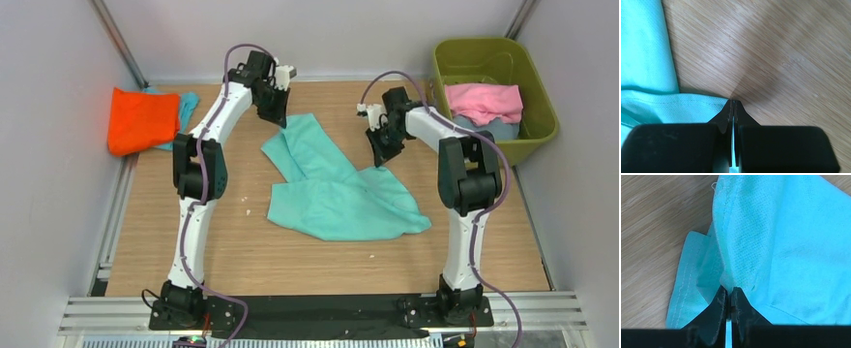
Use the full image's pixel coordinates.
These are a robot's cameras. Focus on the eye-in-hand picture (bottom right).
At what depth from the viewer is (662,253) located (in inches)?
7.57

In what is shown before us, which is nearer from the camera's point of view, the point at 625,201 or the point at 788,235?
the point at 625,201

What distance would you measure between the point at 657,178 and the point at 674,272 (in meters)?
0.08

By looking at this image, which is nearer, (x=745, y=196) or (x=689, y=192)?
(x=745, y=196)

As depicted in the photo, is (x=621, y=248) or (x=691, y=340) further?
(x=621, y=248)

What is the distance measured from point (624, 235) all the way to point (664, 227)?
0.102 feet

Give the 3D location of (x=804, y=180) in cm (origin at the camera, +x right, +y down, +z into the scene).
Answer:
(5.9, -6.9, 19.6)

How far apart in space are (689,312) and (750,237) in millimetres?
95

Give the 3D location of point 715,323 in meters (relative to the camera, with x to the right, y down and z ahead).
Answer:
(-0.008, 0.023, 0.086)

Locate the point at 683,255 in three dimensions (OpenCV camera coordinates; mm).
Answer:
(-45, -5, 196)

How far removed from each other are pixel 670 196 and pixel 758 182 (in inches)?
2.77

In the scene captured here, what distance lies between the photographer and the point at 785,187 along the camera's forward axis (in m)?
0.19

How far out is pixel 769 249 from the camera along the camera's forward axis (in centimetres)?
16.7

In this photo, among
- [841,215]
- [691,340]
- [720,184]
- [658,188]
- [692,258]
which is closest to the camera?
[691,340]

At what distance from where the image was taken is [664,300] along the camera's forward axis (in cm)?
20.6

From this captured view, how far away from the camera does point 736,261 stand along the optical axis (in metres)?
0.16

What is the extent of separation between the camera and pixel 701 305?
207 millimetres

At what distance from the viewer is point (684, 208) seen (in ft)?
0.61

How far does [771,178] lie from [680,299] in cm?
12.6

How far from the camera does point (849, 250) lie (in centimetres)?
23.5

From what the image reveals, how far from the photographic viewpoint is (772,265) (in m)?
0.21

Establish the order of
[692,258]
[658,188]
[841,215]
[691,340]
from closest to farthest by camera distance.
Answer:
[691,340], [658,188], [692,258], [841,215]

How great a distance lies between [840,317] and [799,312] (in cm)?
5.3
